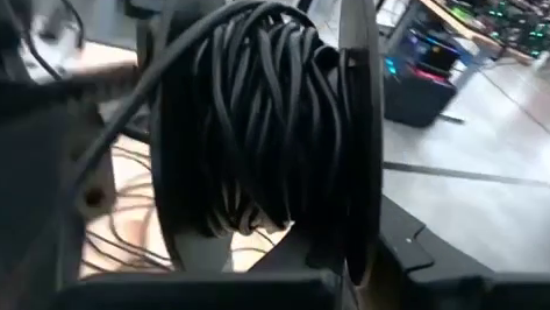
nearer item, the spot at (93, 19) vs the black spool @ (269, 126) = black spool @ (269, 126)
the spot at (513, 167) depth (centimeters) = 289.8
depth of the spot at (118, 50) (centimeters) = 59.3
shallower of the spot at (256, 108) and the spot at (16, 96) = spot at (256, 108)
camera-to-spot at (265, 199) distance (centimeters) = 9.0
